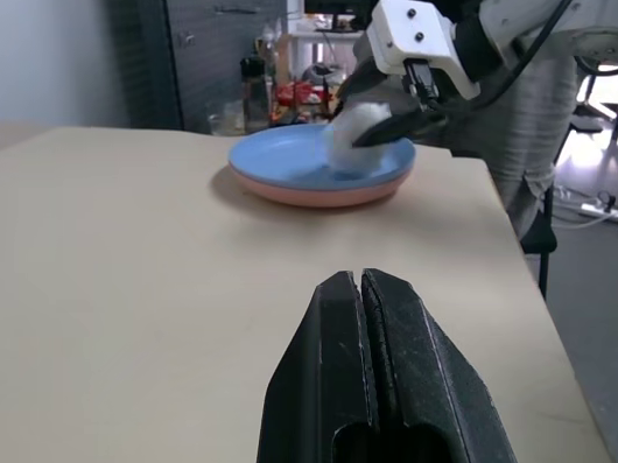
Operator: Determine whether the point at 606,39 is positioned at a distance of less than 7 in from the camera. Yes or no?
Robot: no
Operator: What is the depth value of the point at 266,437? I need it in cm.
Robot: 6.3
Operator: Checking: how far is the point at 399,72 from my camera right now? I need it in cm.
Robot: 33.7
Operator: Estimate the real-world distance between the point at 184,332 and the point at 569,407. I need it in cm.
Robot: 21.2
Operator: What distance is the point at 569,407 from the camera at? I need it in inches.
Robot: 8.9
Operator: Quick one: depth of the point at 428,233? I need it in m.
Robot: 0.383
